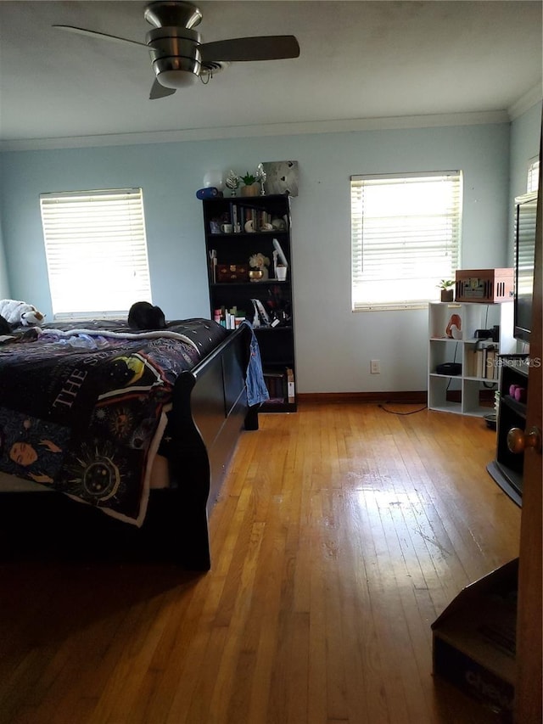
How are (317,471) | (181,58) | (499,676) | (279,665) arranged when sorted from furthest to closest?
(317,471), (181,58), (279,665), (499,676)

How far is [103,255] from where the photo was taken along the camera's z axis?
4.32m

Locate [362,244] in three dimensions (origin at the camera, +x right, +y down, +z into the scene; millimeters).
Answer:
(792, -1024, 4133)

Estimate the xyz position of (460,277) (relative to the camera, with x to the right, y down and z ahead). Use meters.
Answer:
(1.46, -0.65, 3.67)

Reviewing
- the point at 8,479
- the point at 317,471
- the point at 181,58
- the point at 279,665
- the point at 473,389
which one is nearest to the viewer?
the point at 279,665

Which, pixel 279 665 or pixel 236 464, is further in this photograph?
pixel 236 464

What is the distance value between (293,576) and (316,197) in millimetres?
3154

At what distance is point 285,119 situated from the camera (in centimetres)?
382

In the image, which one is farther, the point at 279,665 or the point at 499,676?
the point at 279,665

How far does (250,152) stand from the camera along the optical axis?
4051mm

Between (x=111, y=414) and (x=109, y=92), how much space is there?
2.41m

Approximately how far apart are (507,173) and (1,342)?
394cm

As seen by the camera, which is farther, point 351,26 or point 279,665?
point 351,26

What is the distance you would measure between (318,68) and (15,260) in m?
3.13

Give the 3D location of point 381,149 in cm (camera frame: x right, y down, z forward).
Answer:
(92, -177, 397)

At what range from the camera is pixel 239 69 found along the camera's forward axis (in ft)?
9.15

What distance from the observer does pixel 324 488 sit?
2.66 metres

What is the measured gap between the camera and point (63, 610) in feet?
5.75

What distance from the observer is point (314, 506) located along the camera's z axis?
2.46 meters

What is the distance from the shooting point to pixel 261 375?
3662mm

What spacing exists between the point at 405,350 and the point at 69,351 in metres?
2.96

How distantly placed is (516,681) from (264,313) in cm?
329

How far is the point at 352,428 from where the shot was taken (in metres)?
3.67
